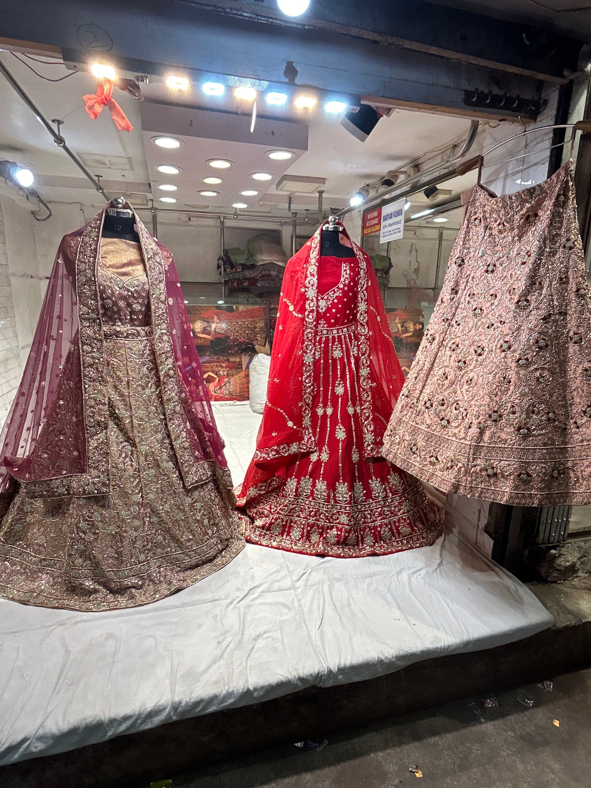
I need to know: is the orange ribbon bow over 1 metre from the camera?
yes
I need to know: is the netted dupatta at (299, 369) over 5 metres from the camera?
no
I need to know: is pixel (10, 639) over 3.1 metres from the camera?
no
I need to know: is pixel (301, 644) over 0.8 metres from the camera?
yes
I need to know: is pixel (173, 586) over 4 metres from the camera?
no
